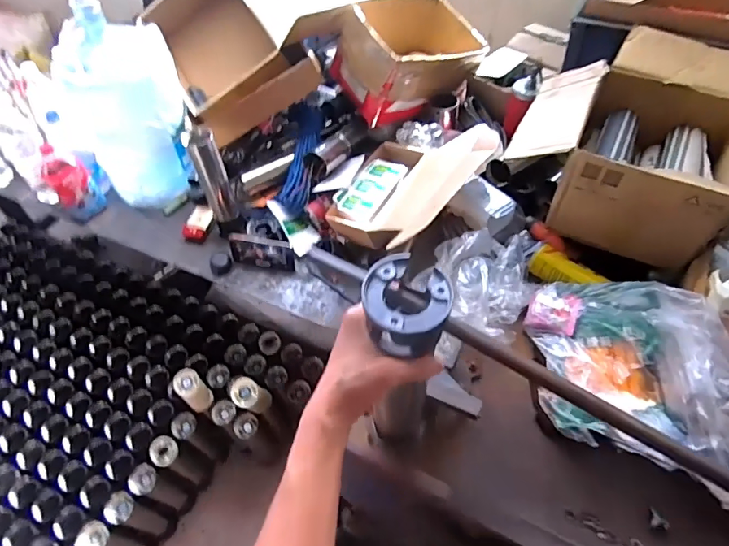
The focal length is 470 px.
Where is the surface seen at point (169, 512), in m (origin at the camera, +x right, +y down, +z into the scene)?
(-0.561, 0.688, 1.380)

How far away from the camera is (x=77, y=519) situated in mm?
1189

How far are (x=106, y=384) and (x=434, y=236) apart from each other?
3.384ft

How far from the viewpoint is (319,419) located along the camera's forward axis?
0.41 meters

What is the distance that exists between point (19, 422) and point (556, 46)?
69.87 inches

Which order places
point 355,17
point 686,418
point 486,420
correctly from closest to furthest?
point 686,418 → point 486,420 → point 355,17

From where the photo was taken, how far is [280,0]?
49.77 inches

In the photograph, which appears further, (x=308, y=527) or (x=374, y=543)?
(x=374, y=543)

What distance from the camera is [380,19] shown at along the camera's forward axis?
133.0 centimetres

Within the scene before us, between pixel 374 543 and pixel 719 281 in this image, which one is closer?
pixel 719 281

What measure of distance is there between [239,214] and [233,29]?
579 millimetres

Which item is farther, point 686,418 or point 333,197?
point 333,197

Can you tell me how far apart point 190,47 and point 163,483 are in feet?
4.07

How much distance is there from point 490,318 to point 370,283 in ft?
1.71

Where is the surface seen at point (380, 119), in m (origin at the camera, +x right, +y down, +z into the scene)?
(0.042, -0.408, 1.230)

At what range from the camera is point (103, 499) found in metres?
1.22

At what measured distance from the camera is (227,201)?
1187 mm

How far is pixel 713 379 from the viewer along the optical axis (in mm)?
662

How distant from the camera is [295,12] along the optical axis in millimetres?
1253

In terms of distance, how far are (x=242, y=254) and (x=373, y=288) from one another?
0.84m

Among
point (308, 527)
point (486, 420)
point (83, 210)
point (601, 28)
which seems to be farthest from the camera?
point (83, 210)

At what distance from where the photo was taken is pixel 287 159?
1261 mm

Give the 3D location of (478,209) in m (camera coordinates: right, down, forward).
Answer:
(0.246, -0.139, 1.007)
